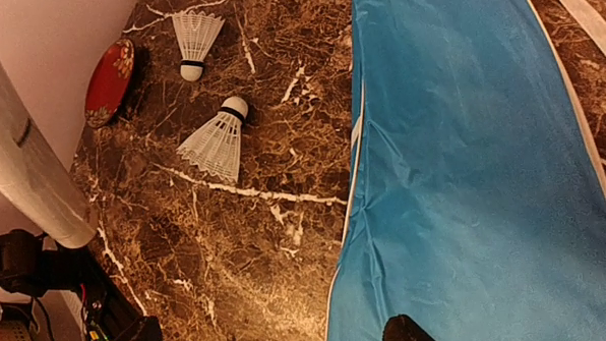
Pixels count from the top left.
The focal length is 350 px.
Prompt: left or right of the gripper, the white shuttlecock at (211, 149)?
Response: Left.

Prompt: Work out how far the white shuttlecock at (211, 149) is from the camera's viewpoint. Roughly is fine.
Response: 31 centimetres.

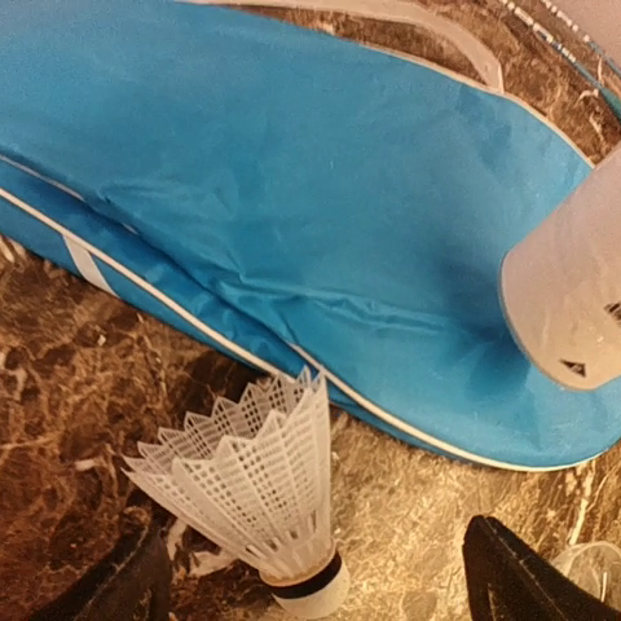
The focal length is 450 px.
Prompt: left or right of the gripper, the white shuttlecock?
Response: Left.

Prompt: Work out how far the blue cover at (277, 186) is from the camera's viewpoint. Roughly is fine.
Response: 18 centimetres.

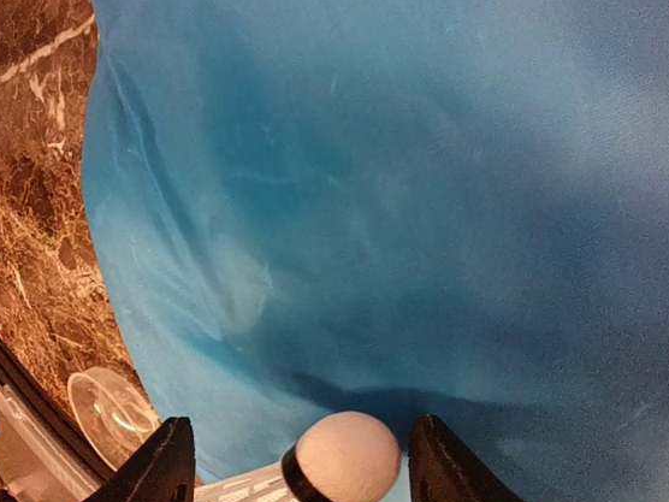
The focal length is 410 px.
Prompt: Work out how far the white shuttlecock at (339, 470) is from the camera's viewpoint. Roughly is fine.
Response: 8 centimetres.

